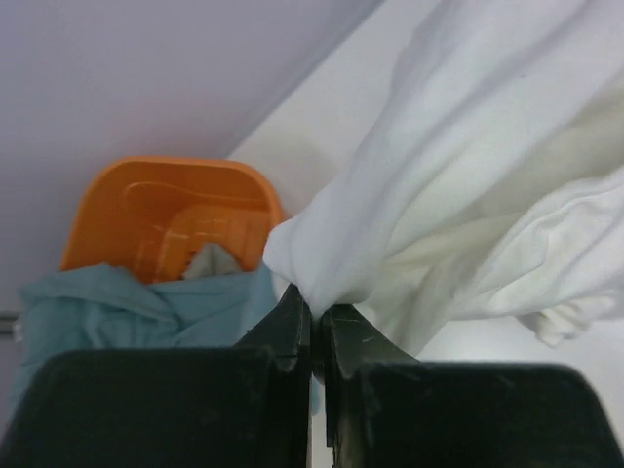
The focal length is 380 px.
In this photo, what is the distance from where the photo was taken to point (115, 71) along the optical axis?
1.375 ft

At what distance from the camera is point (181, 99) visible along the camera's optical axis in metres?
0.501

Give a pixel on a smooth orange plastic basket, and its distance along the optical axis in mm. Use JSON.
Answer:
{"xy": [167, 210], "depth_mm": 567}

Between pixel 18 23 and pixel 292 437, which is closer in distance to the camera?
pixel 292 437

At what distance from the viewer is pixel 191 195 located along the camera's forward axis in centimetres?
54.5

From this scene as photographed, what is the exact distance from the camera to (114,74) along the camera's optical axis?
16.57 inches

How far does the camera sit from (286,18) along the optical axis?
0.516 metres

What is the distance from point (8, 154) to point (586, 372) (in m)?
0.667

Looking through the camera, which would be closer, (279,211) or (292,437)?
(292,437)

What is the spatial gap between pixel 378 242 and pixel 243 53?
48.4 cm

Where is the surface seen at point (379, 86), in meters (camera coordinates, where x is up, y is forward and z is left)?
(0.220, 0.562, -0.093)

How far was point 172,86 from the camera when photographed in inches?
18.80

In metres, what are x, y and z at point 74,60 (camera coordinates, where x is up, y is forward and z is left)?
(0.178, 0.385, 0.248)

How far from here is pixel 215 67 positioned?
19.71 inches

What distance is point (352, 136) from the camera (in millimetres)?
558

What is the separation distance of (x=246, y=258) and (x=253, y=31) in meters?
0.305

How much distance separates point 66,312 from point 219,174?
239 mm

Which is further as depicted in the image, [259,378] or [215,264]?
[215,264]
